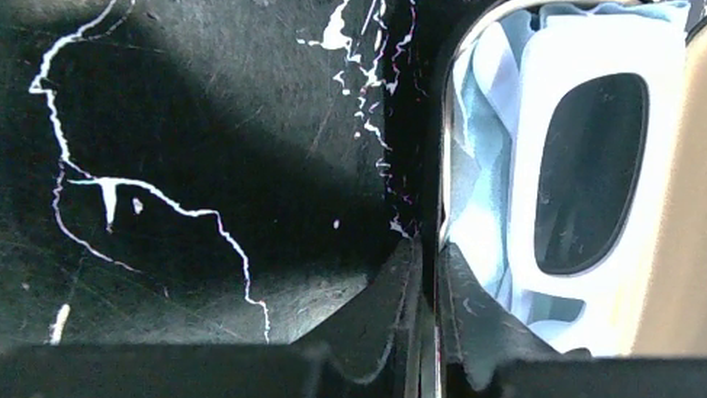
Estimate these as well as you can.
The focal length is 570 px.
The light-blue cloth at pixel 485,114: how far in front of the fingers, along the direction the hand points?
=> 0.010 m
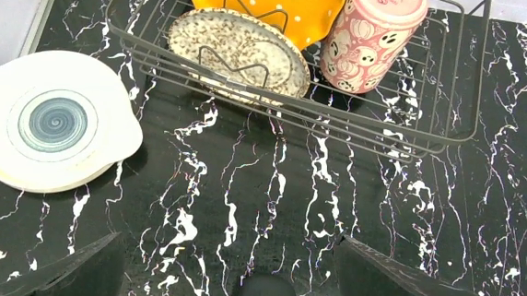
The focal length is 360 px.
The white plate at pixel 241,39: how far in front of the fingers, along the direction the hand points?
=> 0.314 m
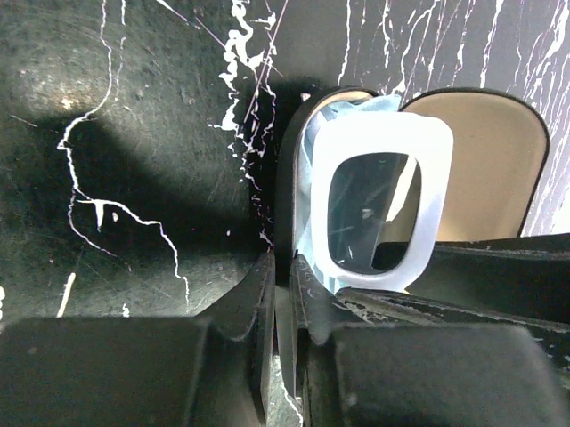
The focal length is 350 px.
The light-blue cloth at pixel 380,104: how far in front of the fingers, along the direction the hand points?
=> 0.036 m
